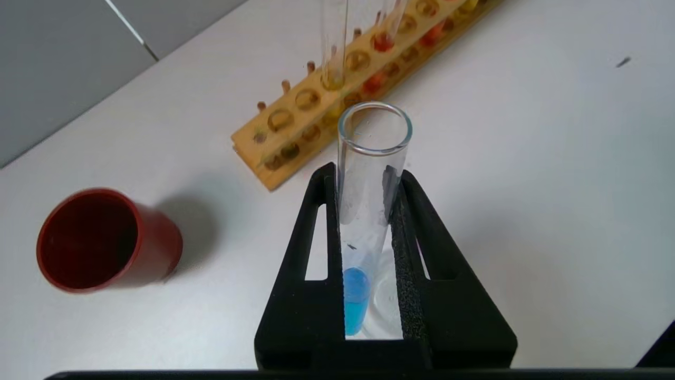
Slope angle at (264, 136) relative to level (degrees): 2
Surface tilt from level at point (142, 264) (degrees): 85
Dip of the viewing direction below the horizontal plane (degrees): 75
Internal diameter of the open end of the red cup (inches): 3.0
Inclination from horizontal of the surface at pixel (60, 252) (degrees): 85
